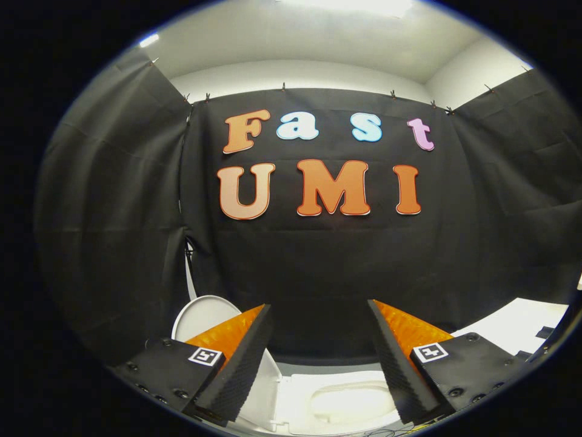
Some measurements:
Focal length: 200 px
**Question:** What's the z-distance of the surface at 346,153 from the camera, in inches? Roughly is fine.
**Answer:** about 43 inches

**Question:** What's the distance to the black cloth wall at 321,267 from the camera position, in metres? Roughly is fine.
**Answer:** about 1.05 metres

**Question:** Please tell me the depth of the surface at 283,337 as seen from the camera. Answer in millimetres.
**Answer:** about 1107 millimetres

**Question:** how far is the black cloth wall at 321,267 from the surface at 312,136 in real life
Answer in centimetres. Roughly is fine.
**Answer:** about 90 centimetres

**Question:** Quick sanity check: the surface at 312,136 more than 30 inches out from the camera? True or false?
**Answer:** true

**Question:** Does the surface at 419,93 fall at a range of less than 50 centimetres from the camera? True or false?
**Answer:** false

